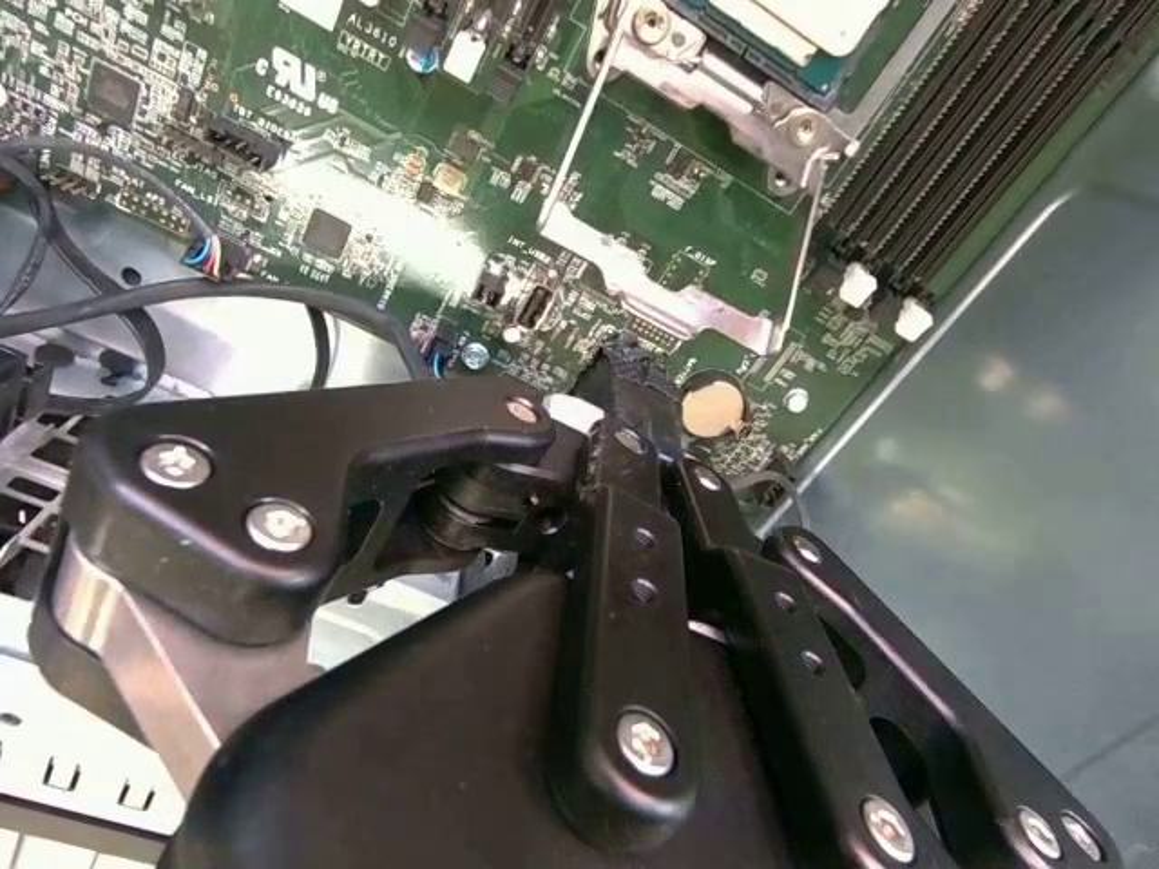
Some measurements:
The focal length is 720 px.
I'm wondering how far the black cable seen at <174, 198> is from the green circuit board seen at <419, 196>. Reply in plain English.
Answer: About 5.9 cm, straight-line.
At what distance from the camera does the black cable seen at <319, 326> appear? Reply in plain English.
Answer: It's roughly 21.3 cm from the lens.
